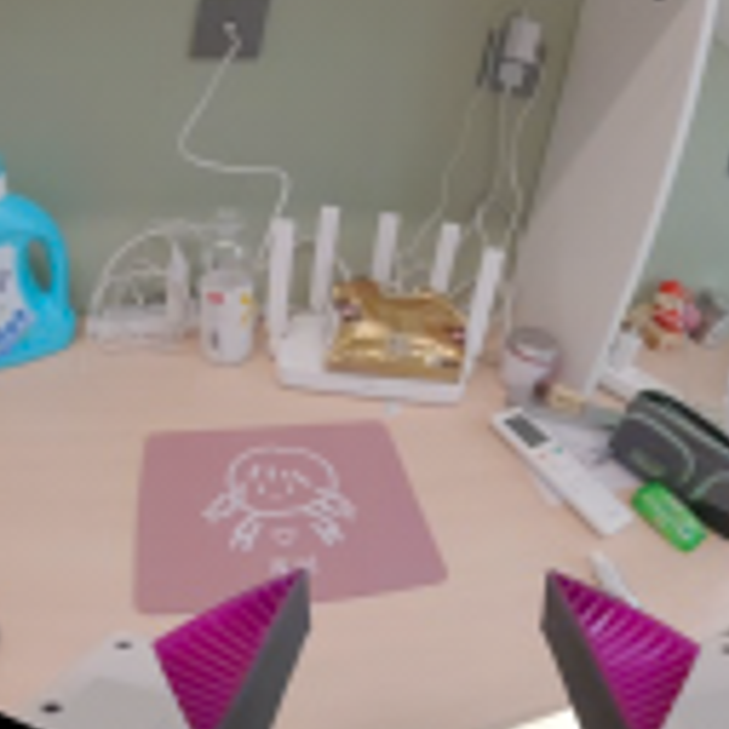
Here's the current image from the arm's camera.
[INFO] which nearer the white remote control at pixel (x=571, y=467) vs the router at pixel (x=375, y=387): white remote control
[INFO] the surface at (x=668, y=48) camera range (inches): 15.6
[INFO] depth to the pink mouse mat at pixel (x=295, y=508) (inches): 17.2
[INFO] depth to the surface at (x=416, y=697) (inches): 11.8
